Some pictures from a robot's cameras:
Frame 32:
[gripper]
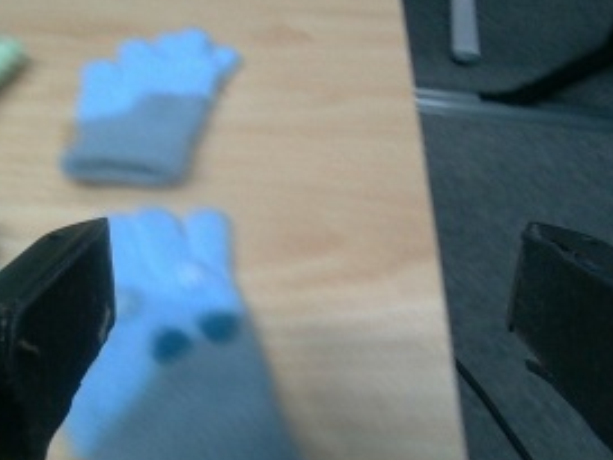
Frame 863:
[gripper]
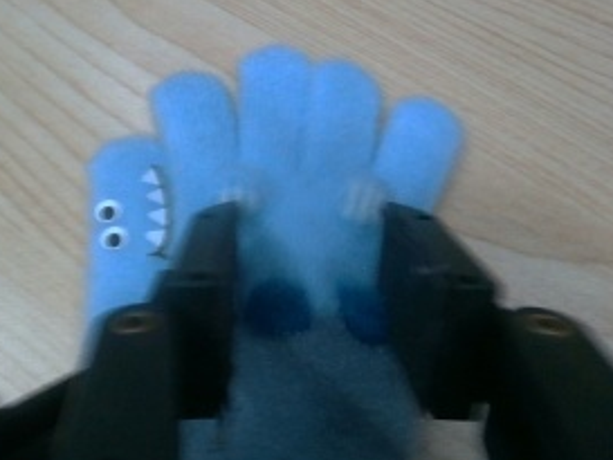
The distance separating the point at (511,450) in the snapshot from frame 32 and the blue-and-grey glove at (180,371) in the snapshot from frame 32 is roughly 80 centimetres.
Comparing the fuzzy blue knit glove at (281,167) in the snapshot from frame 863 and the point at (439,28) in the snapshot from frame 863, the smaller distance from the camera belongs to the fuzzy blue knit glove at (281,167) in the snapshot from frame 863.
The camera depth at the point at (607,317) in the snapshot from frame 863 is 12 centimetres.
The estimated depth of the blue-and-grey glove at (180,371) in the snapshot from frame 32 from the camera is 16 centimetres.
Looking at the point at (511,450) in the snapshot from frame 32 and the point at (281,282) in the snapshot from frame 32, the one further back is the point at (511,450) in the snapshot from frame 32.
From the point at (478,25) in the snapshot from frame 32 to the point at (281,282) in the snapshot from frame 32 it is 159 centimetres.
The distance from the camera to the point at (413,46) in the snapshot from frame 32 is 145 centimetres.
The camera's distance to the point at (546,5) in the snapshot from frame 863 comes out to 15 centimetres.
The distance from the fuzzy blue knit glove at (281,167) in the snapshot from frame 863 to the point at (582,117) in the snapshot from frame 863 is 9 centimetres.
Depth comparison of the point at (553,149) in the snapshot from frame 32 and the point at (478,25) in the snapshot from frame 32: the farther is the point at (478,25) in the snapshot from frame 32.
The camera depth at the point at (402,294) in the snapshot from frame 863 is 8 centimetres.
